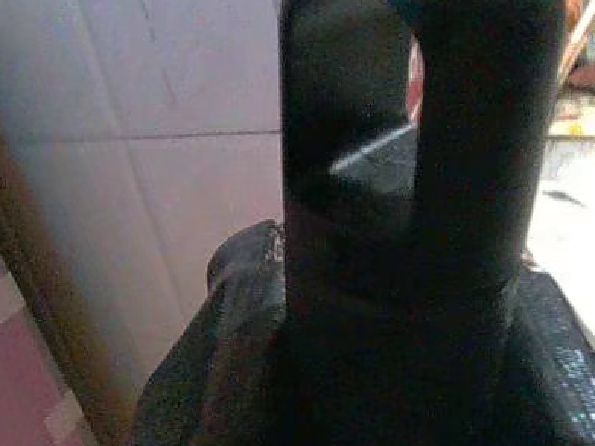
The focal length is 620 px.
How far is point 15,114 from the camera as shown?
616mm

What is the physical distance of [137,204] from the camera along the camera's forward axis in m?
0.616

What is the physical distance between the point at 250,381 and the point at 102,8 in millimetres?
516

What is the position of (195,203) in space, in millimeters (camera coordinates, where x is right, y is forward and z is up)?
(-95, 584, 19)

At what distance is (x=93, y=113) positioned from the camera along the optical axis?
1.893ft

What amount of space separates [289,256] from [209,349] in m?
0.014

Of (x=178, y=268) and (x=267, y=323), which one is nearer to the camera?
(x=267, y=323)

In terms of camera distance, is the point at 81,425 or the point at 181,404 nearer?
the point at 181,404

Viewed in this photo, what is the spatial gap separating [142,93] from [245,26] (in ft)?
0.416

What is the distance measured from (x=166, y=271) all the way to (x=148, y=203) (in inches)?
3.16

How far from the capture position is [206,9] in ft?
1.560

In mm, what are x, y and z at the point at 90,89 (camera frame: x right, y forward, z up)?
(-185, 564, 120)

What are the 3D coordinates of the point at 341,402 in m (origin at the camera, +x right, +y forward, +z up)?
(0.005, 0.062, -0.018)

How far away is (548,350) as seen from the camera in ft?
0.204

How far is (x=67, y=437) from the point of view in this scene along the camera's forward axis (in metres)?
0.629

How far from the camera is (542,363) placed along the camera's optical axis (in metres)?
0.061

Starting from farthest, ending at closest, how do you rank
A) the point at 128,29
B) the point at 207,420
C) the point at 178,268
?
1. the point at 178,268
2. the point at 128,29
3. the point at 207,420

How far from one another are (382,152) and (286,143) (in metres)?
0.010

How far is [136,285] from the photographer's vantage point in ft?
2.223

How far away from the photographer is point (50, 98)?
0.588m

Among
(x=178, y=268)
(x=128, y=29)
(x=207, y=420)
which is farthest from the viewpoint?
(x=178, y=268)
